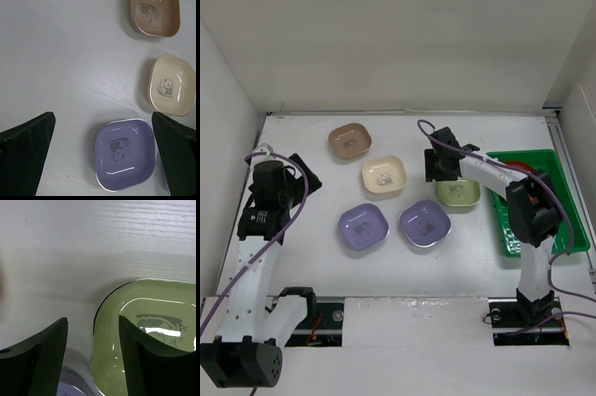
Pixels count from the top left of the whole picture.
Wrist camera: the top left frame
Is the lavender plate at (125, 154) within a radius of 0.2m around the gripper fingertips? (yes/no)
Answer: No
